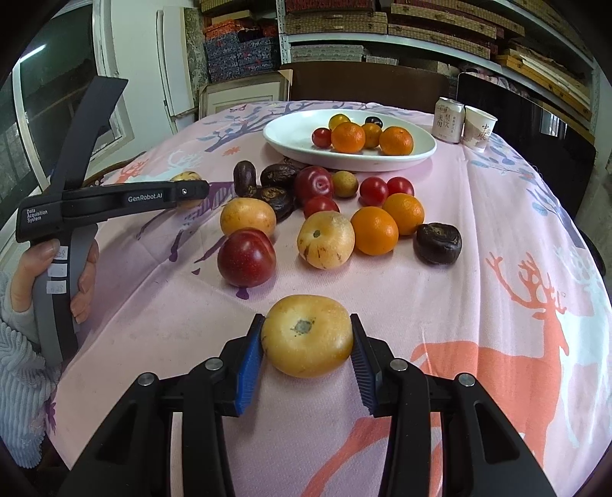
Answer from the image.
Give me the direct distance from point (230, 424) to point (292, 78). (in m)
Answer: about 1.405 metres
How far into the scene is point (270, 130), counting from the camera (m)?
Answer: about 0.313 metres
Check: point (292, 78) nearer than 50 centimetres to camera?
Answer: nope
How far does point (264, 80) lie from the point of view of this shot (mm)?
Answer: about 1019 millimetres
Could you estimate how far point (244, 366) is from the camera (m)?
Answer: about 0.076 metres
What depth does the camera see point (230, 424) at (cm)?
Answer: about 9.9 centimetres
